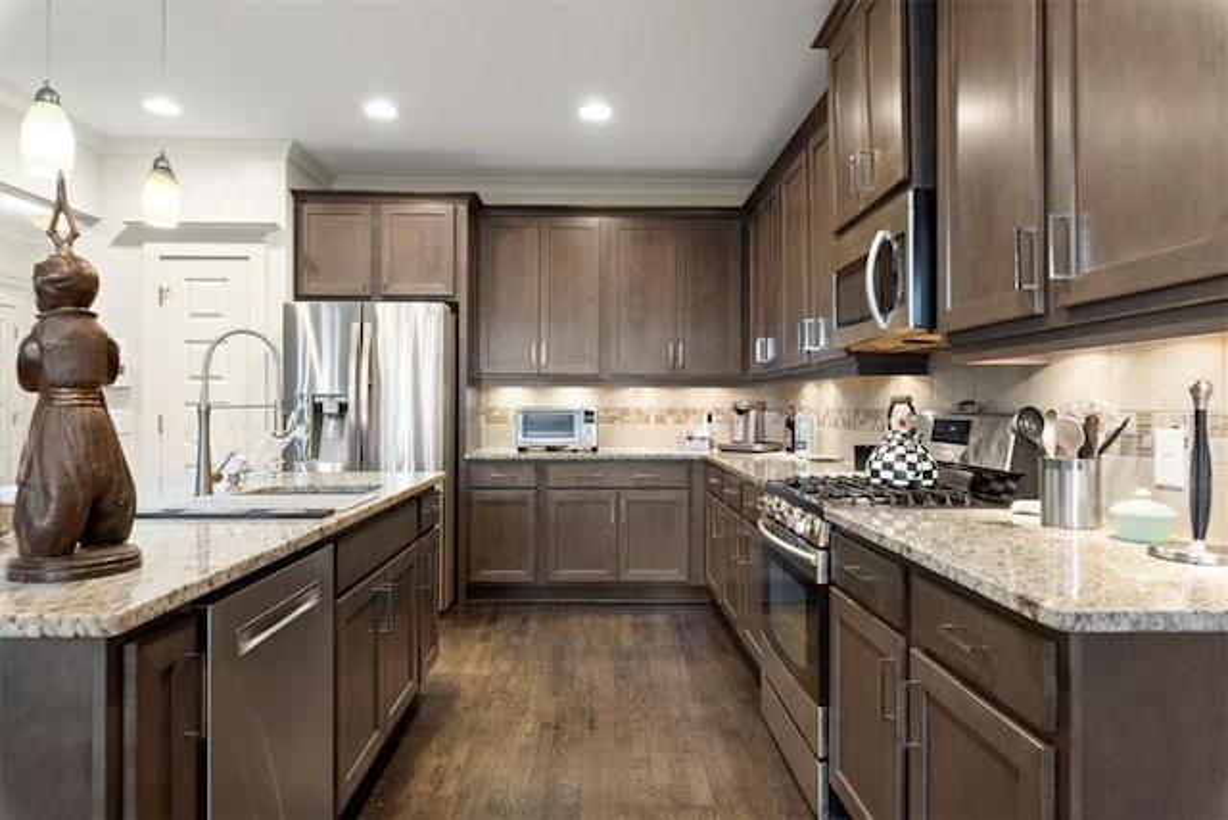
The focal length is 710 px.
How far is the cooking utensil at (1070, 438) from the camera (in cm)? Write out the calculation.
Edge pixels: (1070, 415), (1070, 457)
Real size ~ 9.9 cm
Size in the image = 457 - 415 = 42 px
Distance from the camera = focal length * real size / size in the image = 710 * 9.9 / 42 = 167.4 cm
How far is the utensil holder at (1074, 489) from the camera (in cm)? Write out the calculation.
Edge pixels: (1070, 458), (1070, 530)
Real size ~ 16.4 cm
Size in the image = 530 - 458 = 72 px
Distance from the camera = focal length * real size / size in the image = 710 * 16.4 / 72 = 161.7 cm
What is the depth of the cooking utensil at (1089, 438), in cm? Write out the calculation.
Edge pixels: (1093, 412), (1086, 459)
Real size ~ 10.9 cm
Size in the image = sqrt((1093 - 1086)**2 + (459 - 412)**2) = 48 px
Distance from the camera = focal length * real size / size in the image = 710 * 10.9 / 48 = 161.2 cm
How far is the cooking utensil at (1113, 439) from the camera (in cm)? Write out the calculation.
Edge pixels: (1130, 417), (1096, 455)
Real size ~ 11.4 cm
Size in the image = sqrt((1130 - 1096)**2 + (455 - 417)**2) = 51 px
Distance from the camera = focal length * real size / size in the image = 710 * 11.4 / 51 = 158.7 cm
